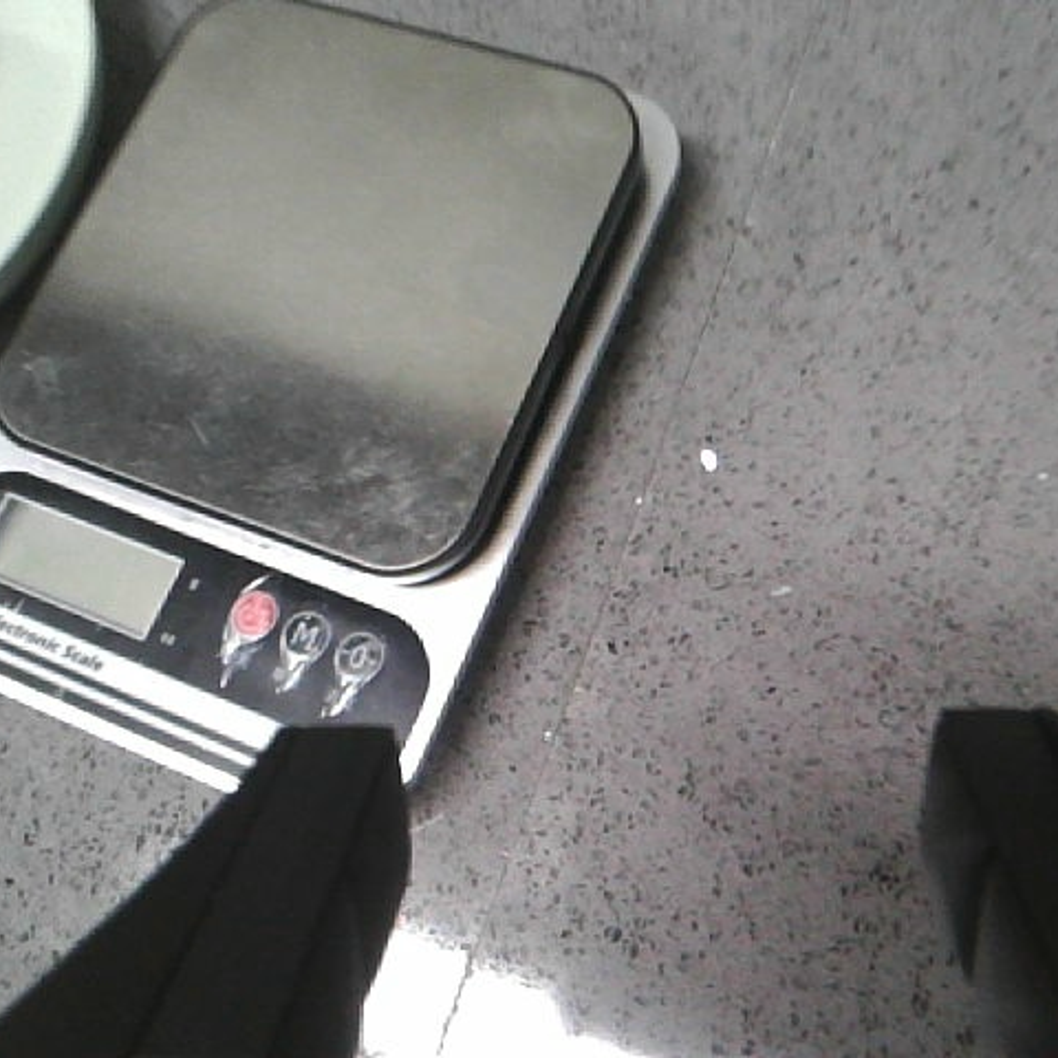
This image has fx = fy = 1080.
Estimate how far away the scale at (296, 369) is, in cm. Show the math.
True span ≈ 14.2 cm
Edge pixels: (46, 276), (541, 491)
Apparent span = √((541 − 46)² + (491 − 276)²) = 540 px
Depth = focal length × true span / apparent span = 1080 × 14.2 / 540 = 28.4 cm
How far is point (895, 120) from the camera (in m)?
0.317
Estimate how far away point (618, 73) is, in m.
0.330
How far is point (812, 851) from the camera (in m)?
0.254
